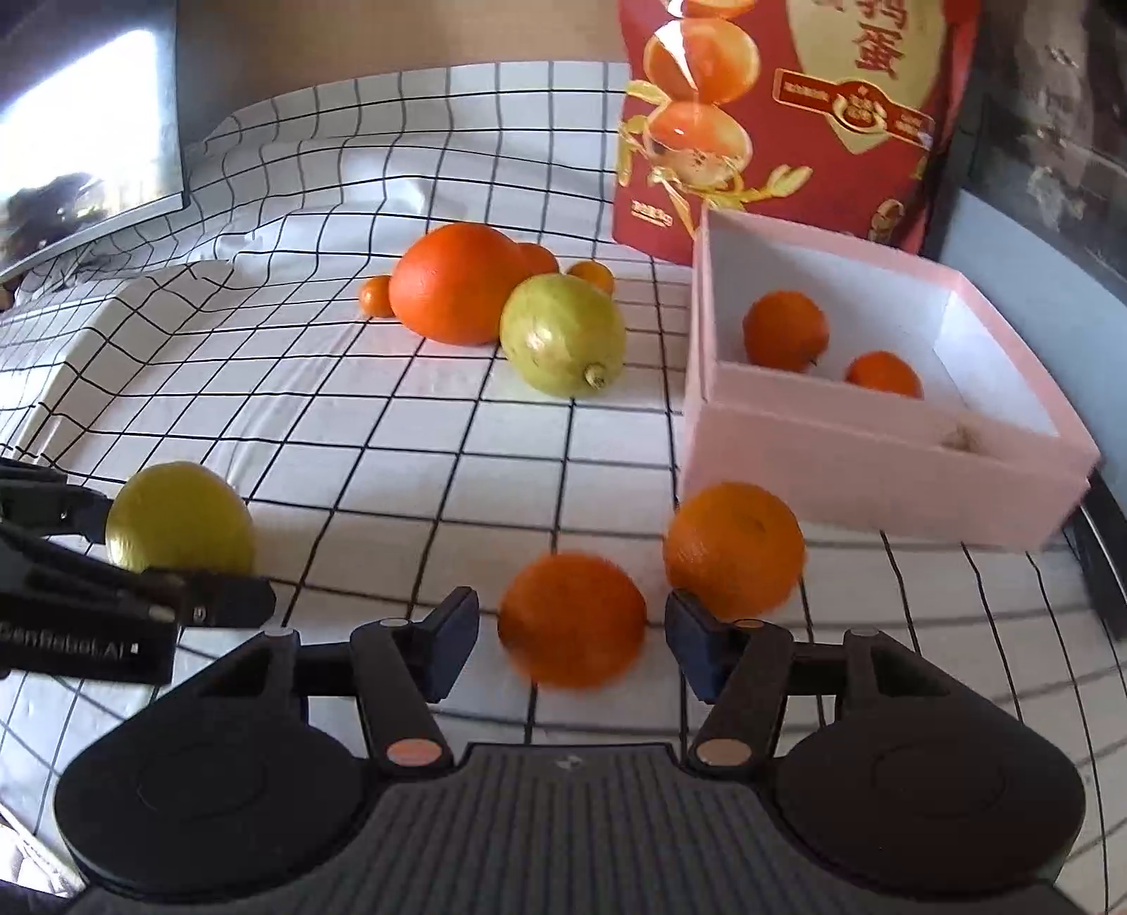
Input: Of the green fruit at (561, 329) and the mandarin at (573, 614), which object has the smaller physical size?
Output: The mandarin.
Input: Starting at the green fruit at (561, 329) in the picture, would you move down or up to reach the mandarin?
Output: Down.
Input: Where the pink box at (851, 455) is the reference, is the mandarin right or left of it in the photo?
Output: Left.
